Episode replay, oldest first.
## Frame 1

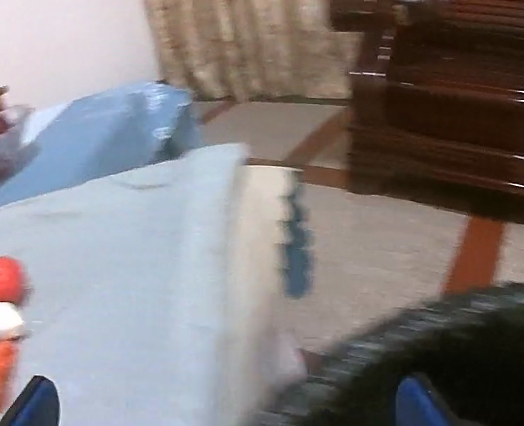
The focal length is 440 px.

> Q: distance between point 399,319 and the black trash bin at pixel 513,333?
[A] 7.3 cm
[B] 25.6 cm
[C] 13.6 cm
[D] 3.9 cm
[A] 7.3 cm
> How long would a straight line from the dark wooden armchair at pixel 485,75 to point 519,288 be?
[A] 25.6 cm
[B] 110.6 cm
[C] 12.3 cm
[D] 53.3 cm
[B] 110.6 cm
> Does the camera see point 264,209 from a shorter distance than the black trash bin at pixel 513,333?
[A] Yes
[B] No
[B] No
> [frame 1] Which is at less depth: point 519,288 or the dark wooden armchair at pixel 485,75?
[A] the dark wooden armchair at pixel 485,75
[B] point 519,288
[B] point 519,288
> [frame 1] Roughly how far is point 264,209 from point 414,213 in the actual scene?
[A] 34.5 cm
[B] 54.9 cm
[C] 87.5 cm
[C] 87.5 cm
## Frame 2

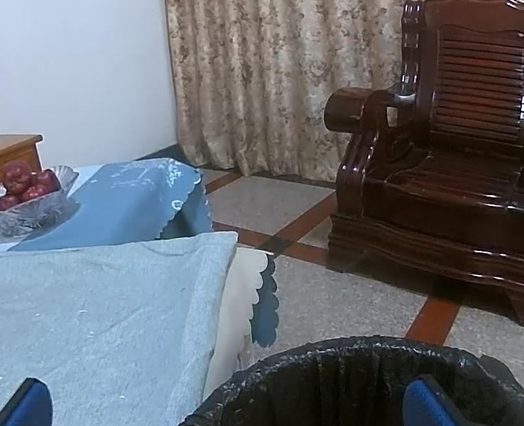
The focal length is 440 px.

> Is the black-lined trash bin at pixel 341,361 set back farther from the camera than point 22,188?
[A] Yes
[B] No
[B] No
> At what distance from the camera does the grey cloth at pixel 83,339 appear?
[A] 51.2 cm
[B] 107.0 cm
[A] 51.2 cm
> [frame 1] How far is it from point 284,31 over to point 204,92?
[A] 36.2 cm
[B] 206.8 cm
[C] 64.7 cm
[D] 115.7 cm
[C] 64.7 cm
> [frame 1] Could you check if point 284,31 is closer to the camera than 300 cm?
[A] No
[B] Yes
[B] Yes
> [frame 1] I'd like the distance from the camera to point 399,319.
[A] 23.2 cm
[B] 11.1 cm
[A] 23.2 cm
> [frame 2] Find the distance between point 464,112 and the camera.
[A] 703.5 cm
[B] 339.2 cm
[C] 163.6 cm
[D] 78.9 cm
[C] 163.6 cm
